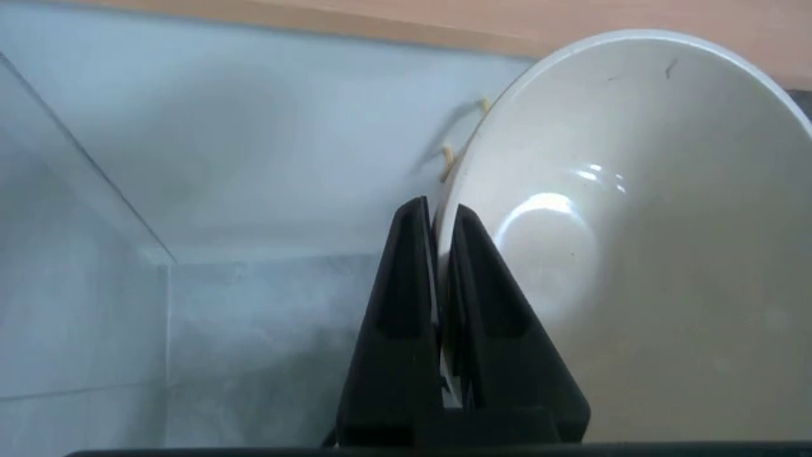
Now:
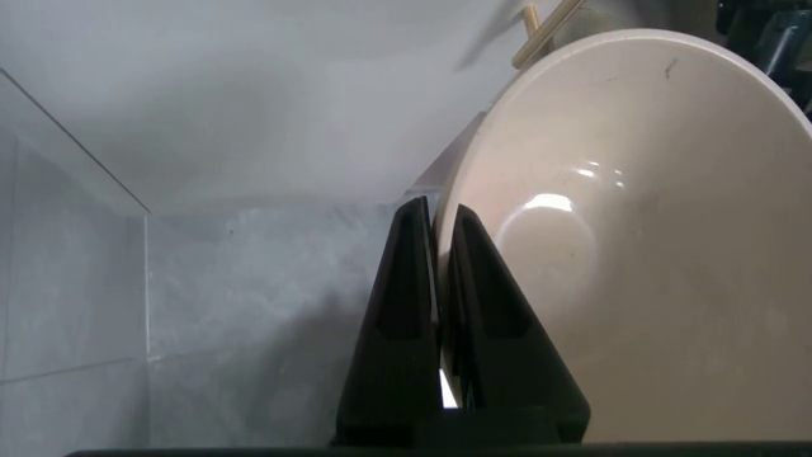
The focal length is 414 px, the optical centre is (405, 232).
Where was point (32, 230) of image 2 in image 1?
[104, 284]
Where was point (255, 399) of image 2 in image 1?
[255, 421]
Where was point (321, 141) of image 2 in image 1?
[314, 217]
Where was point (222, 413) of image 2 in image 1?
[226, 433]
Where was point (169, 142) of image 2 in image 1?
[205, 222]
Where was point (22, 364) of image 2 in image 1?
[94, 382]
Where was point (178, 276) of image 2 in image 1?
[193, 314]
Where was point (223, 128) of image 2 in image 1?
[244, 213]
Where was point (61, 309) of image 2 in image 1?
[116, 342]
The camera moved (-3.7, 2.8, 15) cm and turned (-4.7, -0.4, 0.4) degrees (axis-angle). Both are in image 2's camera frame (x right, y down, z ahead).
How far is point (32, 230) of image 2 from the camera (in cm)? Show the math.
Same point in image 1: (104, 284)
Lens distortion: small
With the camera's turn undone = (104, 284) rotated by (4.7, 0.4, -0.4) degrees = (111, 252)
Shift in x = 111 − 32 = 79 px
Pixels from centre = 111 − 405 = -294 px
Depth = (focal length × move right − pixels from centre × move ahead) ÷ shift = (414 × (-3.7) − (-294) × 15) ÷ 79 = (-1531.8 − (-4410)) ÷ 79 = 2878.2 ÷ 79 = 36.4 cm
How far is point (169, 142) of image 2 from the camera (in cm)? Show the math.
Same point in image 1: (205, 222)
Lens distortion: small
With the camera's turn undone = (205, 222) rotated by (4.7, 0.4, -0.4) degrees = (207, 189)
Shift in y = 189 − 142 = 47 px
Pixels from centre = 189 − 232 = -43 px
Depth = (focal length × move down − pixels from centre × move ahead) ÷ shift = (414 × 2.8 − (-43) × 15) ÷ 47 = (1159.2 − (-645)) ÷ 47 = 1804.2 ÷ 47 = 38.4 cm
